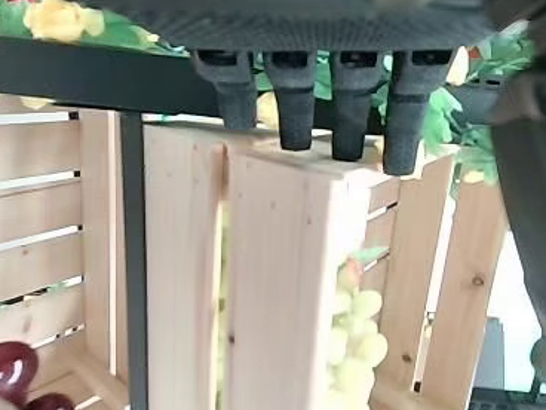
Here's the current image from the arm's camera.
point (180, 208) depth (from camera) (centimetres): 25
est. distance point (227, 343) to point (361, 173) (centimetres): 13
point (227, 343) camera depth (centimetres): 26
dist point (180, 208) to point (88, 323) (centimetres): 30
